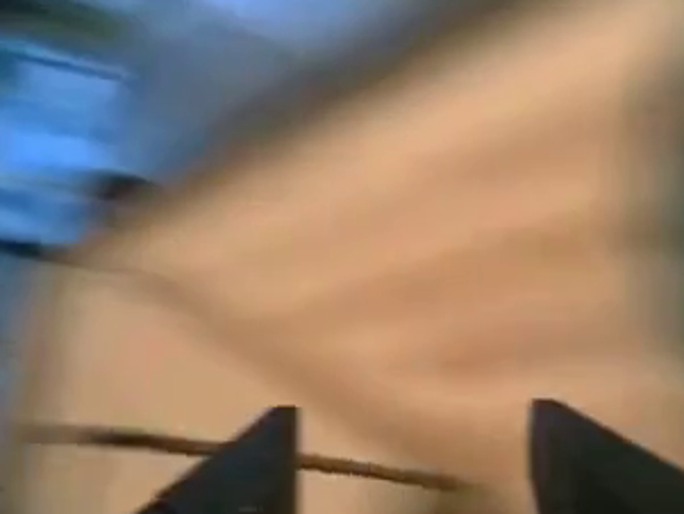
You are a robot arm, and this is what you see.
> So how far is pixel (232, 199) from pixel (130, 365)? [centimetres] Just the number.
14.7
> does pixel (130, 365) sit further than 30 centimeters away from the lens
yes
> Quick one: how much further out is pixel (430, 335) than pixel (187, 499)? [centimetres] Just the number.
26.4
